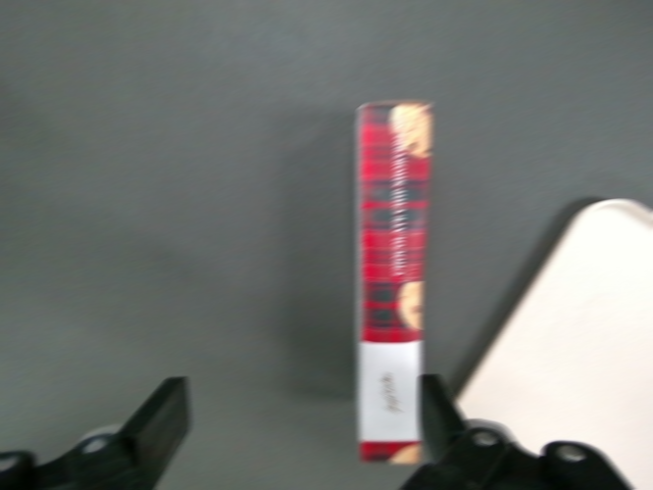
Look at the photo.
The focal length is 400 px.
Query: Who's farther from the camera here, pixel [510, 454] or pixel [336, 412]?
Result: pixel [336, 412]
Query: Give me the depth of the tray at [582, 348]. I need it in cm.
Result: about 35.8 cm
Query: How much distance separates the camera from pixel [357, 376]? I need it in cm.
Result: about 36.1 cm
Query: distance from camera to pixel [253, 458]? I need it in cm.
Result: about 37.3 cm
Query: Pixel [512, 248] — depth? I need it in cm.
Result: about 34.4 cm
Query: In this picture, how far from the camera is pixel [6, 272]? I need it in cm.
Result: about 33.6 cm
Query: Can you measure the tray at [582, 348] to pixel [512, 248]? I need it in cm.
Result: about 11.6 cm
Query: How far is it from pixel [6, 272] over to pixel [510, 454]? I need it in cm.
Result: about 40.0 cm
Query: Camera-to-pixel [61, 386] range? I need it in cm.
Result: about 35.5 cm
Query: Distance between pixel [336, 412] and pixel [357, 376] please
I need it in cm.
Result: about 4.1 cm
